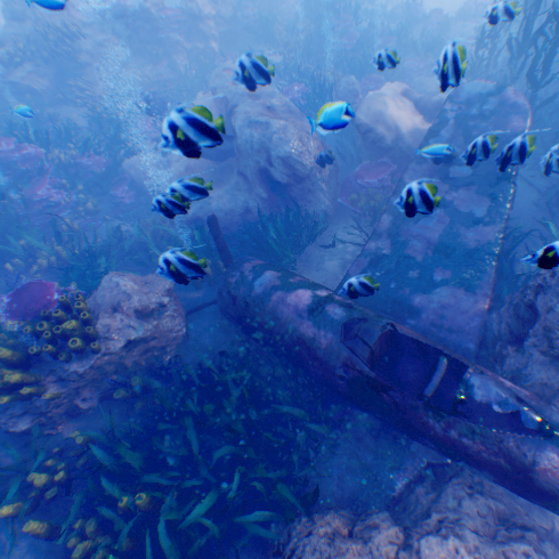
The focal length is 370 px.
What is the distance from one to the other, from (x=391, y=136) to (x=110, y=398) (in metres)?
8.27

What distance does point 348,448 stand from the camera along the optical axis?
5.55 meters

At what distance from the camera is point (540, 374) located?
4.63 m

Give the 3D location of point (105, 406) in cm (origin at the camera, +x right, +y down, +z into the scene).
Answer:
(-282, 206, 647)

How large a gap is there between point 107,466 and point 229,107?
31.1 ft

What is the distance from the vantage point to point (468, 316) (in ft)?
19.4

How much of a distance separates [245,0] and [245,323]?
18217mm

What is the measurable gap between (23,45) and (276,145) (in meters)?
11.1

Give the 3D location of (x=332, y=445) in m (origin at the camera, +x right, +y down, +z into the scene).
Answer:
(0.81, 2.43, 5.53)

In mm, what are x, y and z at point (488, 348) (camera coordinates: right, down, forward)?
(3320, 1082, 5573)

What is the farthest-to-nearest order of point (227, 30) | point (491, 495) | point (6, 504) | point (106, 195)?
point (227, 30) > point (106, 195) > point (6, 504) > point (491, 495)

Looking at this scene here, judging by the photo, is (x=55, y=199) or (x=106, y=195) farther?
(x=106, y=195)

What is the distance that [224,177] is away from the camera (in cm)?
1042

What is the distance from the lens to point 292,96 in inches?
515

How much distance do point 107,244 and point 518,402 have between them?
928 centimetres

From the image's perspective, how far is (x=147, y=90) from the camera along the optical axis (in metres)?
14.5

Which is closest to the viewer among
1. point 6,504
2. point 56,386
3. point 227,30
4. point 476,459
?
point 476,459

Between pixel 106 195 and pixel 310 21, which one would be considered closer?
pixel 106 195

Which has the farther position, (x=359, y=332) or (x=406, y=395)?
(x=359, y=332)

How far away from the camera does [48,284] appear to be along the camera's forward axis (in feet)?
22.7

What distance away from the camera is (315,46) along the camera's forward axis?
15.8 meters

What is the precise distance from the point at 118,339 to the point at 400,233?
5.48 m

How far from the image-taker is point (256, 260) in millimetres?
7299
